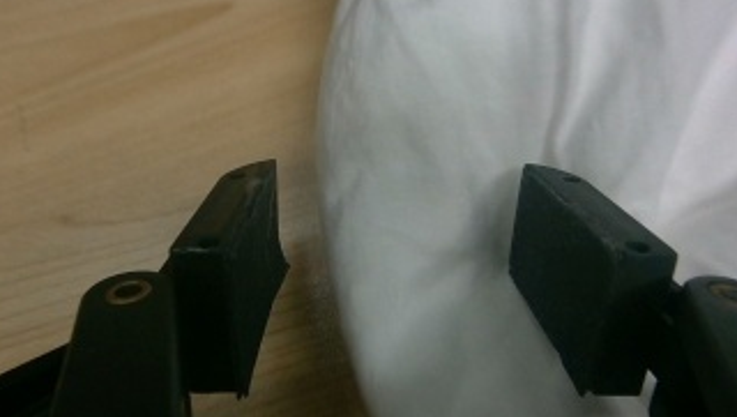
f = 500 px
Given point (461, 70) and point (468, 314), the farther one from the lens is point (461, 70).
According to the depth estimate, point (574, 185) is 9.1 cm from the camera.
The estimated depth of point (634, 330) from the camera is 7.4 cm.
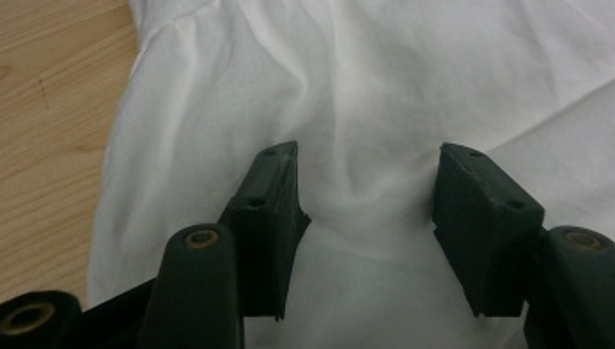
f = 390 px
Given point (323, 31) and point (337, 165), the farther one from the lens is point (323, 31).
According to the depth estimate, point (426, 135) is 10.9 cm from the camera.
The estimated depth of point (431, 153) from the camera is 10.7 cm.
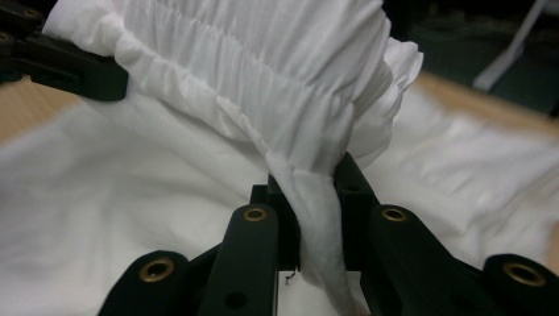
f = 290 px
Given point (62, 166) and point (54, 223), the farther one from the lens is point (62, 166).
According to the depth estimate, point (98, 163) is 28.2 cm from the camera.
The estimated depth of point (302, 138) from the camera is 8.0 cm.
